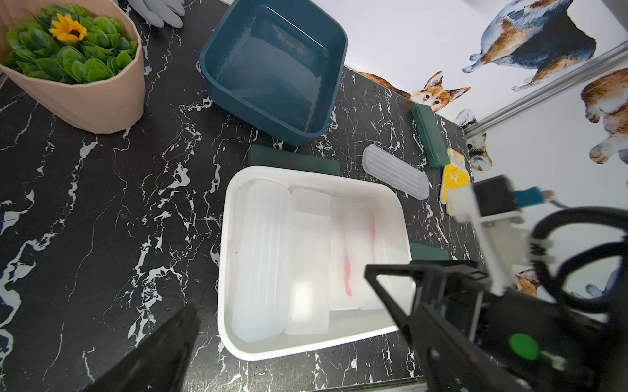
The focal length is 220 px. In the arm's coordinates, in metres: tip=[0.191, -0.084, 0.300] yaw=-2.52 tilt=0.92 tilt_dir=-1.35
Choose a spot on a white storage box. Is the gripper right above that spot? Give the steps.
White storage box: pixel (354, 324)
Where the gripper would land: (228, 290)
Gap right in the image ≈ 0.209 m
Gap up in the image ≈ -0.055 m
Image right, in the arm's axes = (cos(yaw), sin(yaw)) = (cos(-2.52), sin(-2.52)) = (-0.813, -0.582)
Image up, in the arm's axes = (-sin(yaw), cos(yaw)) = (0.582, -0.813)
Move = gap right * image right + gap up * image up = 0.209 * (-0.813, -0.582) + (-0.055) * (0.582, -0.813) = (-0.202, -0.077) m
Goal = tip + move = (0.191, -0.084) + (-0.202, -0.077) = (-0.011, -0.161) m
Length of the move = sqrt((-0.202)^2 + (-0.077)^2) = 0.216 m
Lined up (within 0.02 m)? 0.216 >= 0.02, so no
